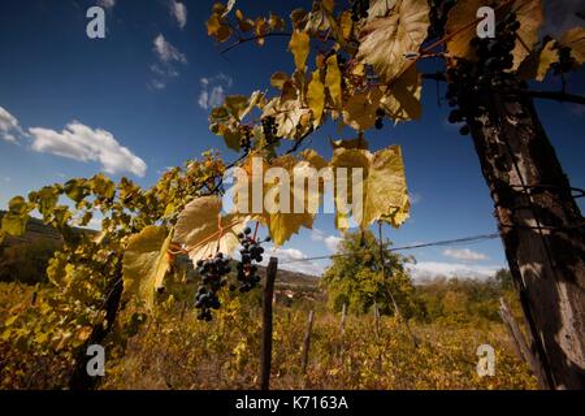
[request] I'm curious how long the bunch of dark grapes at <482, 70> is. Round it. Spell it out.
[reply] seven inches
[request] what is distance between the yellow grape leaf at <276, 196> and the green leaf at <146, 264>
Round it. Spell it out.
[reply] nine inches
[request] I need the width of the bunch of dark grapes at <482, 70>. Round it. Spell it out.
[reply] three inches
[request] Width across the yellow grape leaf at <276, 196>, please. Round it. Spell it out.
[reply] five inches
